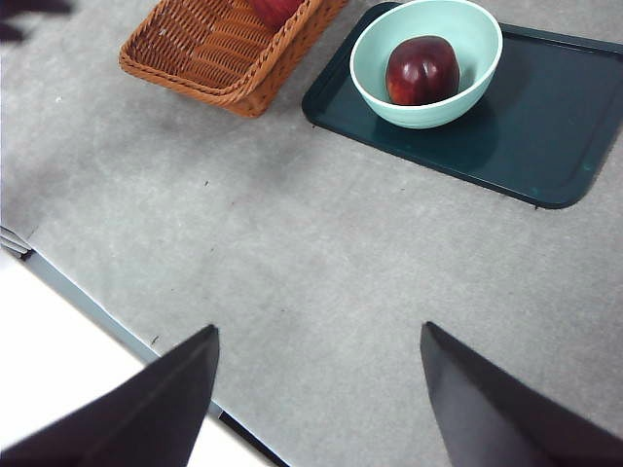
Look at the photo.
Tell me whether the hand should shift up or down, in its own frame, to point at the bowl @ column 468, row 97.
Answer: up
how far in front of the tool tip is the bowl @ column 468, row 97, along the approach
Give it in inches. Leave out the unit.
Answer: 9.6
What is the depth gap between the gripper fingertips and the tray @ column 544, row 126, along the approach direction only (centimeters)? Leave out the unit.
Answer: 25.9
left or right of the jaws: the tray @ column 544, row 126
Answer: right
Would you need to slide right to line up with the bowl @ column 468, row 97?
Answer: Yes
